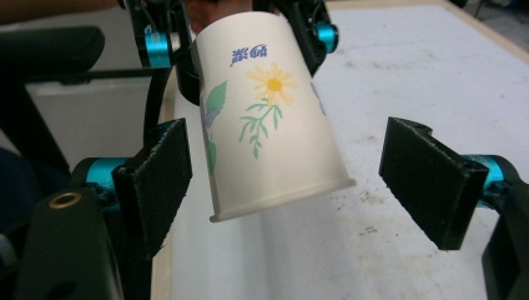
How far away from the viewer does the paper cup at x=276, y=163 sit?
About 9.1 centimeters
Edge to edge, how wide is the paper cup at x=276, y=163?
About 4.7 centimeters
